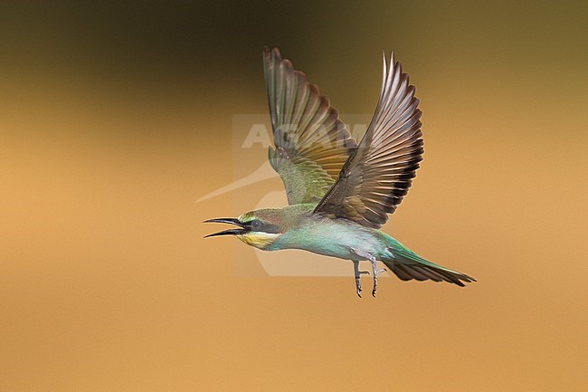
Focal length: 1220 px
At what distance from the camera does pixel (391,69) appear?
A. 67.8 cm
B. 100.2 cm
B
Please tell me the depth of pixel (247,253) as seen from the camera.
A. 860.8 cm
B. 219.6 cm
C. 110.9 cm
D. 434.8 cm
C
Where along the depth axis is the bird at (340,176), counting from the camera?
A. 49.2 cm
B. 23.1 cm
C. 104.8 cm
C
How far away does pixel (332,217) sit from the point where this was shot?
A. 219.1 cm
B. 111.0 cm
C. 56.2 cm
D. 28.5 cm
B
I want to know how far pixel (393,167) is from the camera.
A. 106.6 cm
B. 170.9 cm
A
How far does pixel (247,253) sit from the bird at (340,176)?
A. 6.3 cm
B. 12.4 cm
B
